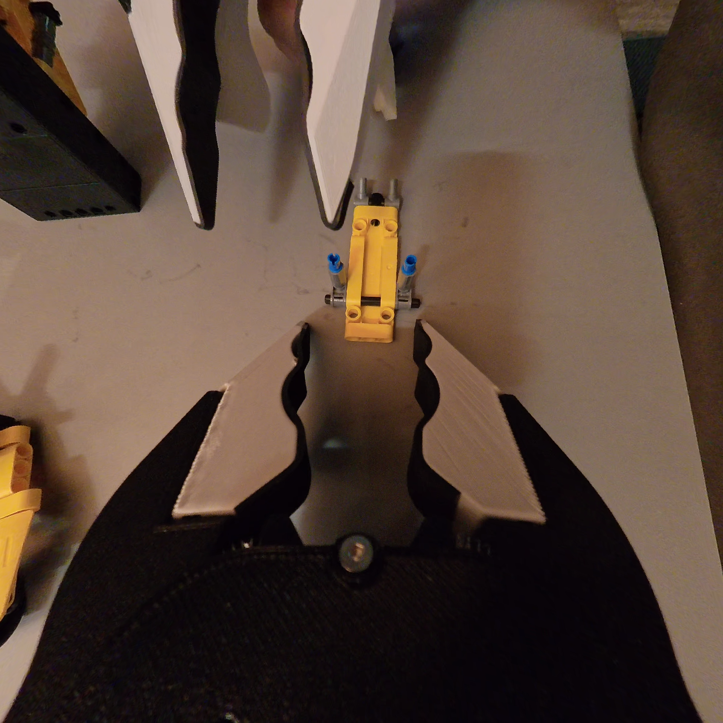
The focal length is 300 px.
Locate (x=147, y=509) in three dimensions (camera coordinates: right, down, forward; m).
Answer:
(-0.044, 0.030, 0.062)

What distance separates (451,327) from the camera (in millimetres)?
153

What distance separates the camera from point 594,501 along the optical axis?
0.064 m

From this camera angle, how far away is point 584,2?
0.196 m

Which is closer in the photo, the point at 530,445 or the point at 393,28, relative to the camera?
the point at 530,445

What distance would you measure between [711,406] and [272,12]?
0.884ft

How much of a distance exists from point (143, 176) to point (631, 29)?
853 millimetres

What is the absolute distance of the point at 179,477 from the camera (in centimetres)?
6.9

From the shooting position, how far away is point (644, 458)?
137 millimetres

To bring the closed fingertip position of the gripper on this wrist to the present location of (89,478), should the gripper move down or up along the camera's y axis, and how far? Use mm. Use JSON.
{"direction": "down", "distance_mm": 68}

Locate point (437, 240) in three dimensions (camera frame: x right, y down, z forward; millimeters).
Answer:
(41, -65, 163)

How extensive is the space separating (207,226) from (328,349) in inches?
2.85

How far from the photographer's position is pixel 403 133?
7.00 inches

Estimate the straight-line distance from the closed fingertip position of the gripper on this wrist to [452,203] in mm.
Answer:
90

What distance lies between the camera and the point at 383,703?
0.123 feet

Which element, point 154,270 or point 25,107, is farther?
point 154,270

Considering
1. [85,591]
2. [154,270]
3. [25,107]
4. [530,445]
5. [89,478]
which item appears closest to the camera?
[85,591]

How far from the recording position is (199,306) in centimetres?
15.7

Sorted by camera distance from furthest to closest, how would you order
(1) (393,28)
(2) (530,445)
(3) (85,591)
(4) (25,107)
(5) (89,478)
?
(1) (393,28)
(5) (89,478)
(4) (25,107)
(2) (530,445)
(3) (85,591)

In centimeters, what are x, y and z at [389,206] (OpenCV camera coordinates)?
(1.5, -8.2, 16.2)

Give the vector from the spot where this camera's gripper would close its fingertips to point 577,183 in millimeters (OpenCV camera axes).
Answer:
(120, -84, 16)

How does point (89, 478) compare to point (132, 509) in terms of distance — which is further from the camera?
point (89, 478)

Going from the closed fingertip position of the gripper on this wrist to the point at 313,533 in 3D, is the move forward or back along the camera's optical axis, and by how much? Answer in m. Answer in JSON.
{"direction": "back", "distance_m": 0.019}

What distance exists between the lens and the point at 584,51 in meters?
0.188

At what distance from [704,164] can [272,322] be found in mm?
221

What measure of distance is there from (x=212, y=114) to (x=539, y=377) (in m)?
0.176

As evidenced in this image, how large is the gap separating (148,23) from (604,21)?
26.5cm
